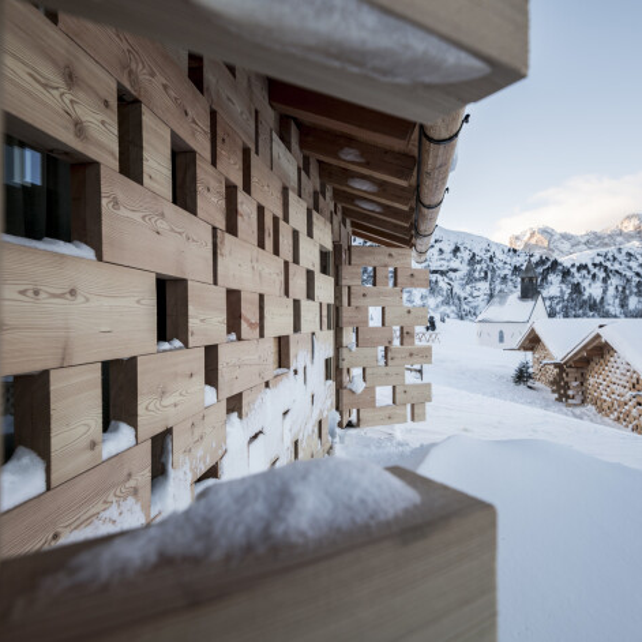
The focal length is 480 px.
The true width of the protruding wooden block near <62, 419> is 19 centimetres.
The wooden block near <146, 78> lies at roughly 99 centimetres from the camera.
Straight-line distance, the weathered wood plank near <71, 311> to the protruding wooden block near <62, 419>: 18 centimetres.
